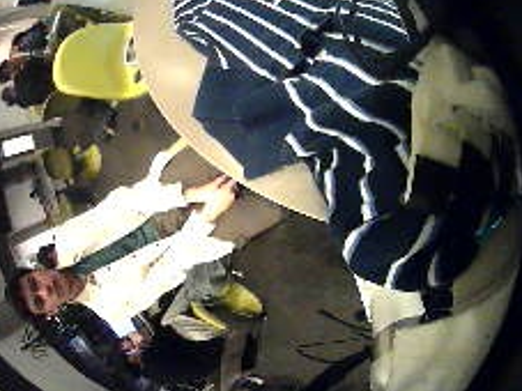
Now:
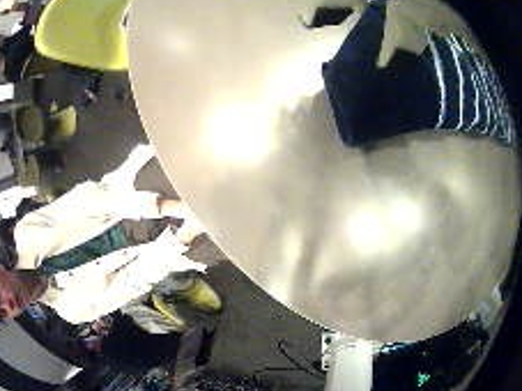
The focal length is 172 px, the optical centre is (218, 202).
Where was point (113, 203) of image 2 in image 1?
[143, 199]
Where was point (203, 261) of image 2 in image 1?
[230, 238]
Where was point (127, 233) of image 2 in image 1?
[159, 227]
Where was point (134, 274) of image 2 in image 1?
[168, 265]
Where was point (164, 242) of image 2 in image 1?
[191, 226]
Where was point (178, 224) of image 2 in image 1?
[201, 206]
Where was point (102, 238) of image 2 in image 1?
[135, 233]
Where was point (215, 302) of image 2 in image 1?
[256, 306]
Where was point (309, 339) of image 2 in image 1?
[359, 329]
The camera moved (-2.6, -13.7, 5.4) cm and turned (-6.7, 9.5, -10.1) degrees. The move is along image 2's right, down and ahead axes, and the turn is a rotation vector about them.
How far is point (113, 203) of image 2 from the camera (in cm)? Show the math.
In image 1: (143, 199)
Lens distortion: too large to triangulate
Depth ~ 48.6 cm
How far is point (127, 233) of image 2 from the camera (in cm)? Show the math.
In image 1: (159, 227)
Lens distortion: too large to triangulate
Depth ~ 54.7 cm
